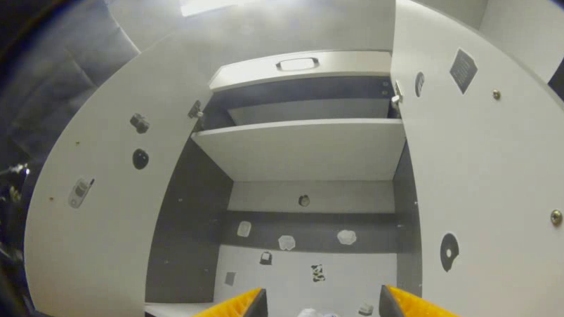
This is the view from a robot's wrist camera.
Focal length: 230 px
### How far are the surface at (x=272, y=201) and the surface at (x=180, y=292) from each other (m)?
0.396

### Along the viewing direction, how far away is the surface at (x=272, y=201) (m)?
0.665

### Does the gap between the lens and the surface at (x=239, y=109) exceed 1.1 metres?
no

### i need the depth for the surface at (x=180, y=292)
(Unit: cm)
40.5

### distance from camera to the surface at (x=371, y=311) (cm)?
39.0

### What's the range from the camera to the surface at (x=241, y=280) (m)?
0.535

